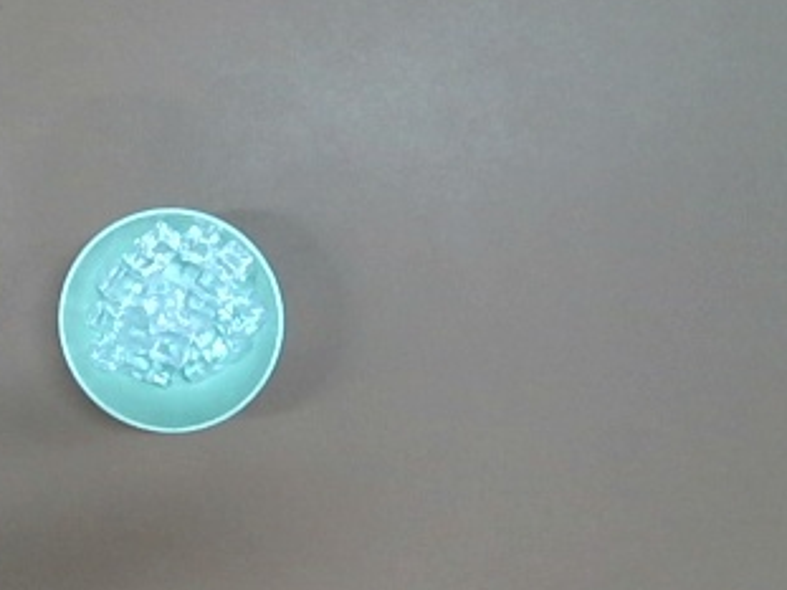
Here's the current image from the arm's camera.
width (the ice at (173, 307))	10.0 cm
